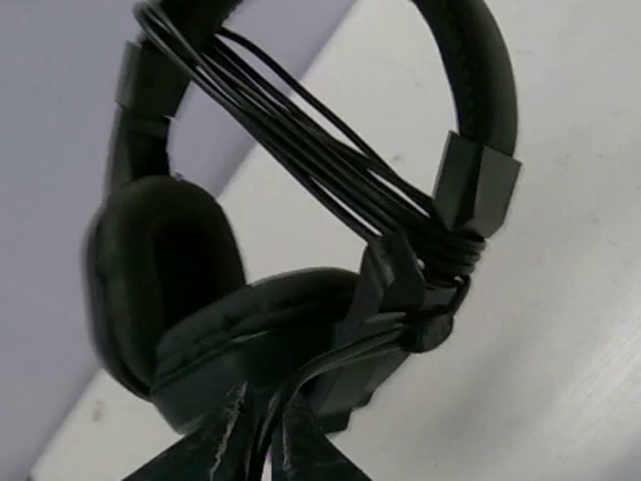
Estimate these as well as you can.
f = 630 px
which way to nudge the arm for the headband near (469, 50), left or right
(Use "absent" if it's out of view.)

My answer: right.

Find any earcups. Give the pixel, then the depth in cm. (Use "absent" if it's out of view.)

(164, 282), 23.6 centimeters

